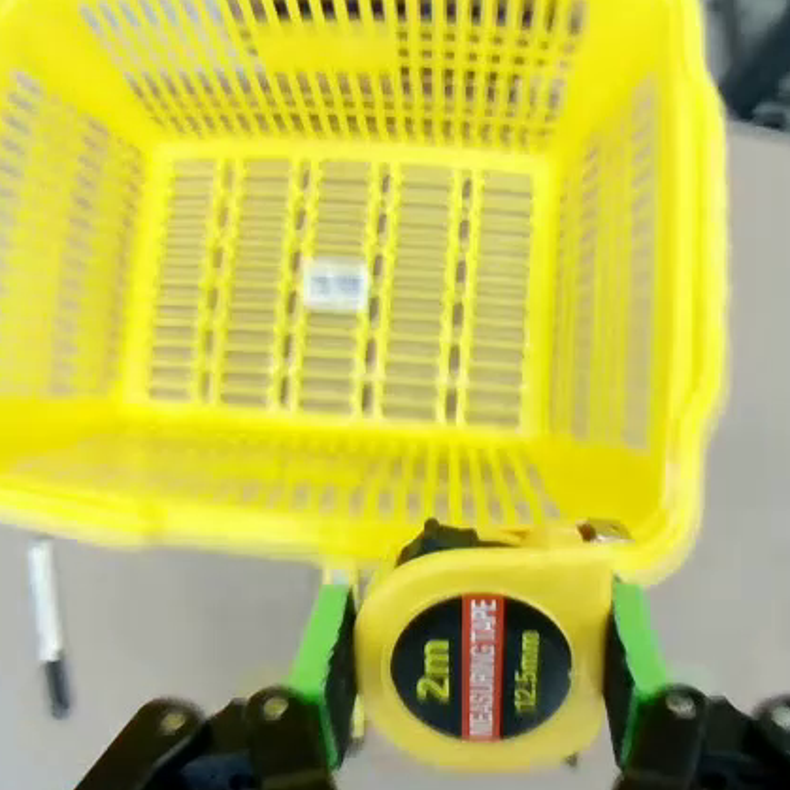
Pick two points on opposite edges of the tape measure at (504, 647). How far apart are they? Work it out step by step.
Real size ≈ 4.8 cm
Endpoints: (354, 640), (602, 653)
Size in the image = √((602 - 354)² + (653 - 640)²) = 248 px
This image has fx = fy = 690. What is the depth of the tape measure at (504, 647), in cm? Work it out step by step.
Distance from the camera = focal length · real size / size in the image = 690 · 4.8 / 248 = 13.4 cm
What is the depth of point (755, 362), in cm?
44.7
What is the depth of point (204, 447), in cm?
35.9
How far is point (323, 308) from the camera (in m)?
0.428
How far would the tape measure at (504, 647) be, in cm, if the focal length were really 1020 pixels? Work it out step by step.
Distance from the camera = focal length · real size / size in the image = 1020 · 4.8 / 248 = 19.7 cm
